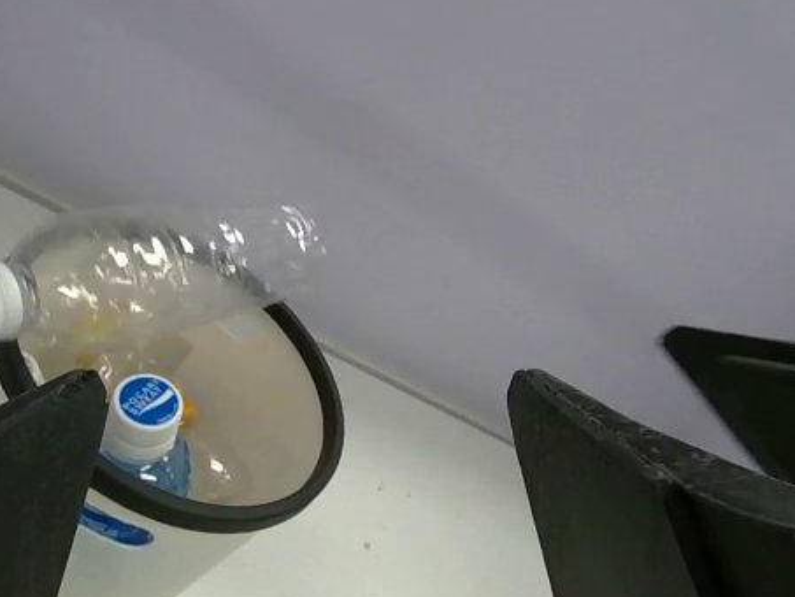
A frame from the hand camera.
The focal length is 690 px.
Exercise: find the lateral displacement from the fingertips to the bin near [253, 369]. A rough figure will do. Reply in plain English.
4 cm to the left to line up with the bin.

How far do the fingertips need to slide left or right to match up with the blue label near [125, 534]? A rough figure will do. Tell me briefly.
Around 8 cm to the left.

How far left/right must the TCP travel to sit in line with the blue-capped bottle near [144, 443]? A rough figure will do. Answer in a sentence.
My estimate is 7 cm to the left.

Along the approach direction, how far must the gripper still advance to reach the blue-capped bottle near [144, 443]? A rough figure will do. Tell me briefly.
5 cm ahead.

